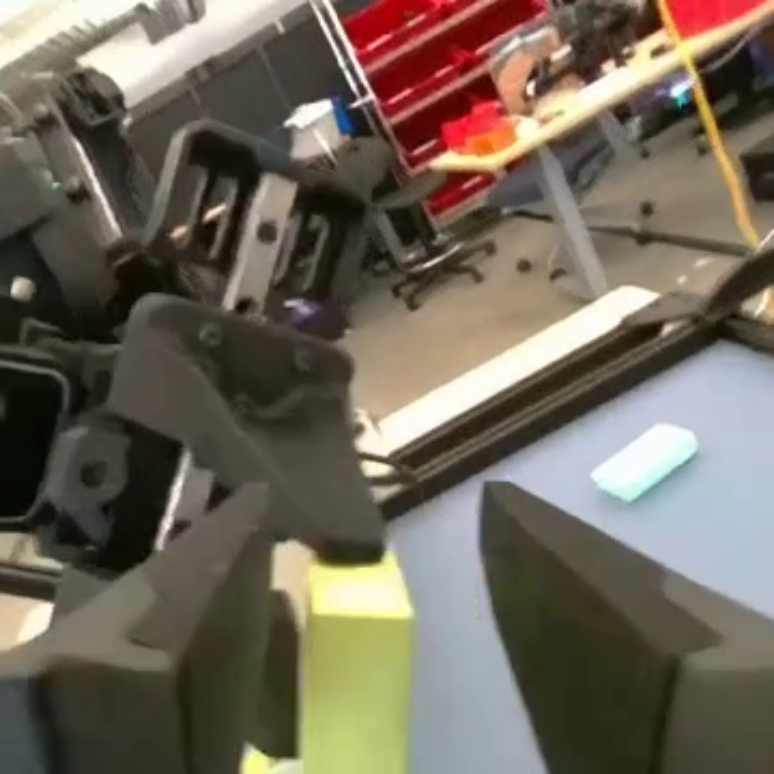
Q1. Check whether the yellow block at <357, 631> sits less than 5 centimetres away from the jaw tips.
A1. yes

